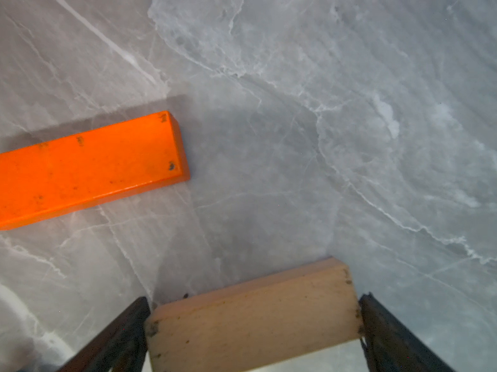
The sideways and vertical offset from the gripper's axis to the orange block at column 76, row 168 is 8 centimetres to the left and 5 centimetres up.
